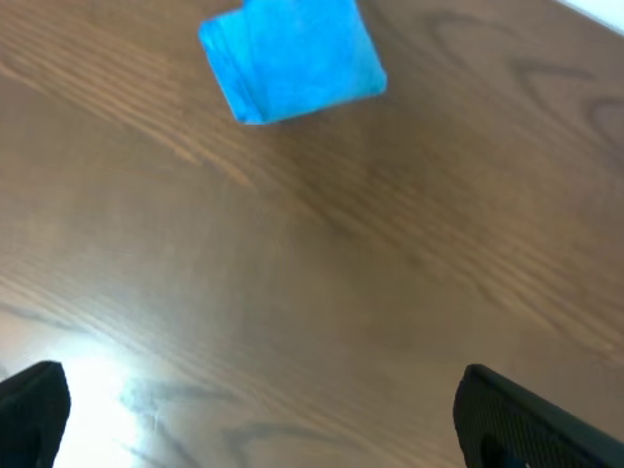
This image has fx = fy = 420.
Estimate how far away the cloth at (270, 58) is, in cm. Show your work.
Physical size ≈ 14.8 cm
Edges: (214, 73), (366, 33)
Size in pixels = √((366 − 214)² + (73 − 33)²) = 157 px
Distance = focal length × physical size / size in pixels = 420 × 14.8 / 157 = 39.6 cm
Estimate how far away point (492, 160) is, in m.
0.441
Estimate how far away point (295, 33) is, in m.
0.375
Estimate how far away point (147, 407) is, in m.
0.373
